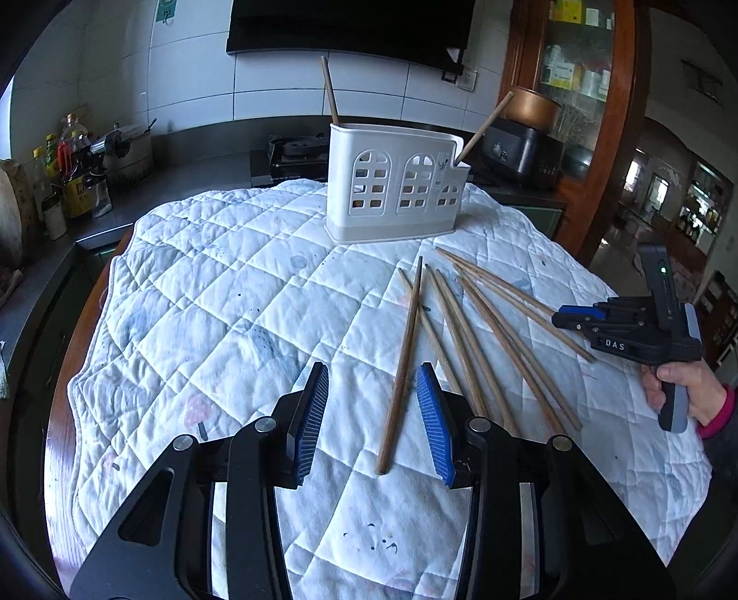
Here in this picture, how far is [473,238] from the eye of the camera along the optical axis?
1.352 feet

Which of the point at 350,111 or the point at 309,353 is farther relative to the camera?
the point at 350,111

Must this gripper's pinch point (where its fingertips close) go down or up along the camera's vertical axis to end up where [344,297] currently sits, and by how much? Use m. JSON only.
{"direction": "up", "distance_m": 0.036}

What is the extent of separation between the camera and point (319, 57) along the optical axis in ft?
2.379

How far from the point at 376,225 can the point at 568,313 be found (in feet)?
0.842

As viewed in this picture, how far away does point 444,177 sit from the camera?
0.342 metres

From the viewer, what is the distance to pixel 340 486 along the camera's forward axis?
14.2 cm

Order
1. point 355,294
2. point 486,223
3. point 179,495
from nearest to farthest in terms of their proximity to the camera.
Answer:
point 179,495, point 355,294, point 486,223

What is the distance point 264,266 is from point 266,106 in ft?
2.776

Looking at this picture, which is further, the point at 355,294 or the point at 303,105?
the point at 303,105

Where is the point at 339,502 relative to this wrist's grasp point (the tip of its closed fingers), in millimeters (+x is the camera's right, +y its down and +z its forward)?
(-19, 84, 3)

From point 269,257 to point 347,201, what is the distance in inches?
4.41

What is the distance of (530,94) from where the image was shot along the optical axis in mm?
703

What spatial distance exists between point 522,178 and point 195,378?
108.5 centimetres

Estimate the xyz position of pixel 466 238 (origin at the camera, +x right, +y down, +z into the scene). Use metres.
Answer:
(0.142, -0.090, 0.409)

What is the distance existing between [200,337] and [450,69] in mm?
1235

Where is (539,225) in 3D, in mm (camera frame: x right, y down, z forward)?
(633, -278, 916)

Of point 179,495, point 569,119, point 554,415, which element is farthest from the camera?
point 569,119

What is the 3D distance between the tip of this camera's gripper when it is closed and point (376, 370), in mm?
85

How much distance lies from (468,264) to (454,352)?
0.489 ft

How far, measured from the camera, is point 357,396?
0.634ft

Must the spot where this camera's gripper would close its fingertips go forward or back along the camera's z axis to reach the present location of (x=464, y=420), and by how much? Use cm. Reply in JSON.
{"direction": "back", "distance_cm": 4.7}

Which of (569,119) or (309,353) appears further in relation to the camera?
(569,119)

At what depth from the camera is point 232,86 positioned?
681 mm

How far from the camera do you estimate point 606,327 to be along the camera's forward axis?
204 millimetres

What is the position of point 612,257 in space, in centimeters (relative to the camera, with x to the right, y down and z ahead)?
(307.5, -52.9, 265.0)

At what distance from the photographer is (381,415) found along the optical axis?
7.26 inches
